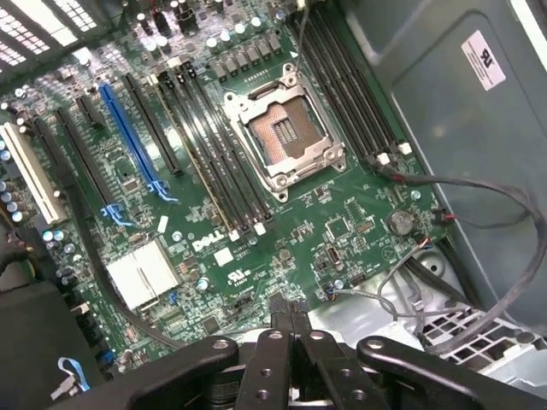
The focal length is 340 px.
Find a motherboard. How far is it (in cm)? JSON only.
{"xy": [217, 149], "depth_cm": 28.2}
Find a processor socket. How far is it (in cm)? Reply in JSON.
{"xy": [289, 140], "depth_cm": 28.6}
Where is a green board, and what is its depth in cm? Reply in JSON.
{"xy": [337, 209], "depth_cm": 28.9}
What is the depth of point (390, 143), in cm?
28.7
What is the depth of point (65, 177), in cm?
25.7
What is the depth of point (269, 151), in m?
0.284
